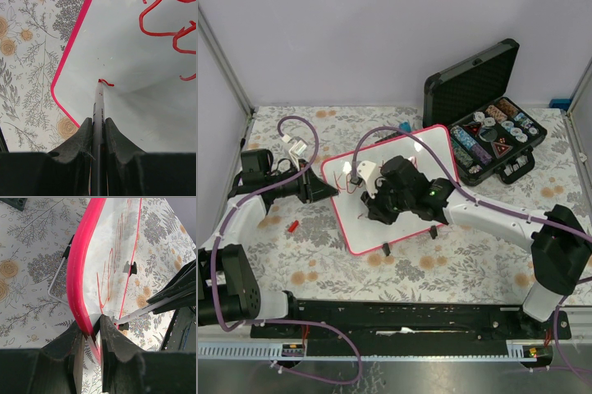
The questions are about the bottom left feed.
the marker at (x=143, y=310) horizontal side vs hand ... right
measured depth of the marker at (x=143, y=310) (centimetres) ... 22.5
